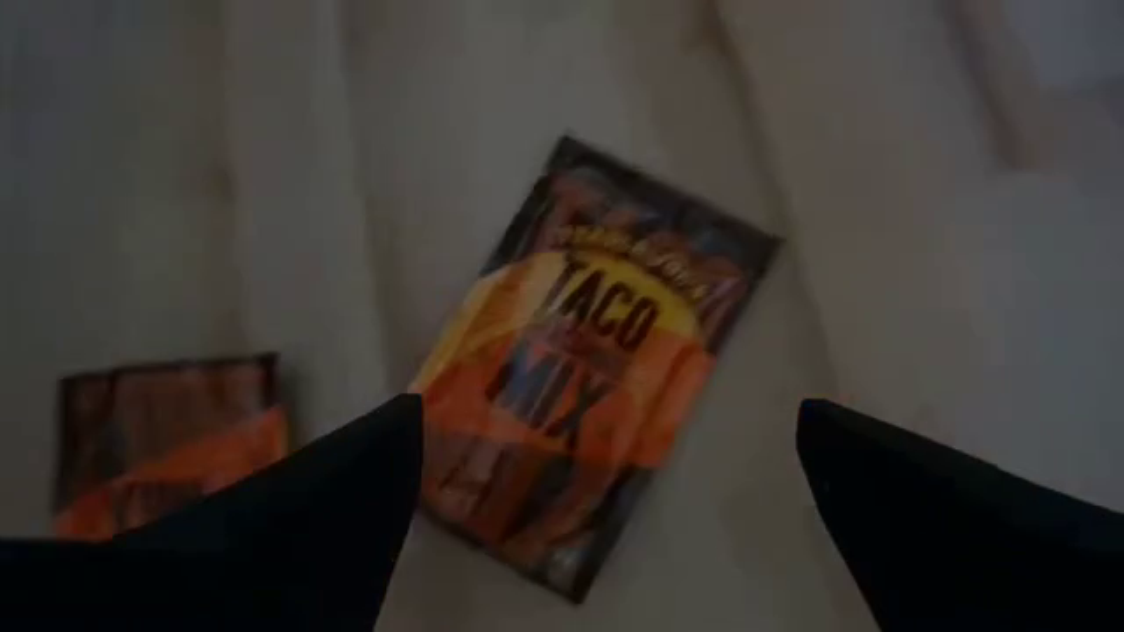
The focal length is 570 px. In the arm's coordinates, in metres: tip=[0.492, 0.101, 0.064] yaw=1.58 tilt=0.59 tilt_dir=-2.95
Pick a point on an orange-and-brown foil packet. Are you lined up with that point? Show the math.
Orange-and-brown foil packet: at (559, 380)
Where the gripper would land: (625, 424)
Gap right in the picture: about -0.019 m
Gap up in the picture: about 0.012 m
Picture right, in the arm's axes = (cos(yaw), sin(yaw)) = (cos(1.58), sin(1.58)) = (-0.009, 1.000)
Picture up, in the arm's axes = (-sin(yaw), cos(yaw)) = (-1.000, -0.009)
Move = gap right * picture right + gap up * picture up = -0.019 * (-0.009, 1.000) + 0.012 * (-1.000, -0.009) = (-0.012, -0.019) m
New position = tip + move = (0.492, 0.101) + (-0.012, -0.019) = (0.480, 0.082) m
Length of the move = sqrt((-0.012)^2 + (-0.019)^2) = 0.022 m
Lined up (within 0.02 m)? 0.022 >= 0.02, so no
